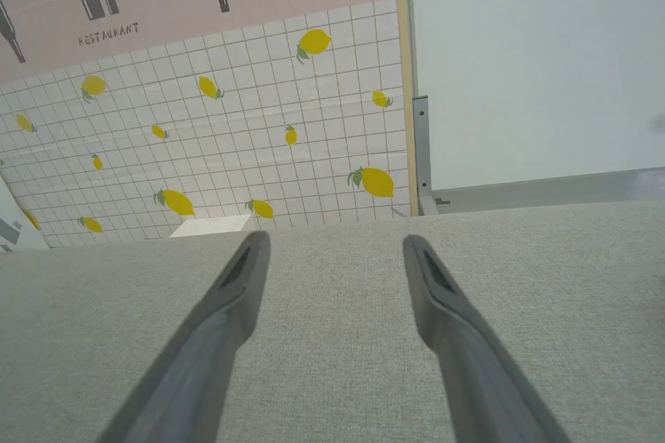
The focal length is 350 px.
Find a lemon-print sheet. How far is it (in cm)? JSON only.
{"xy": [200, 127], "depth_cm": 91.2}
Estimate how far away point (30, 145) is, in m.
1.019
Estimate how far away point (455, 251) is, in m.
0.336
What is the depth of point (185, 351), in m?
0.069
